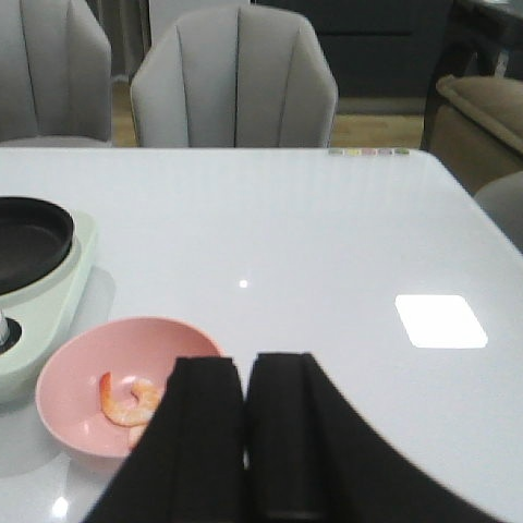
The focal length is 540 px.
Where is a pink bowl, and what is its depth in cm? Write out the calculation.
Location: (134, 348)
Endpoints: (58, 439), (170, 319)
Size in pixels = √((170 - 58)² + (439 - 319)²) = 164 px
Real size ≈ 11.9 cm
Depth = focal length × real size / size in pixels = 540 × 11.9 / 164 = 39.2 cm
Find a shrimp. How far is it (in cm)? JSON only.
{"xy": [122, 414], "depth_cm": 40.2}
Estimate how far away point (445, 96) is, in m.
1.633
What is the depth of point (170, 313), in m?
0.531
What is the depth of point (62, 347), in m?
0.398
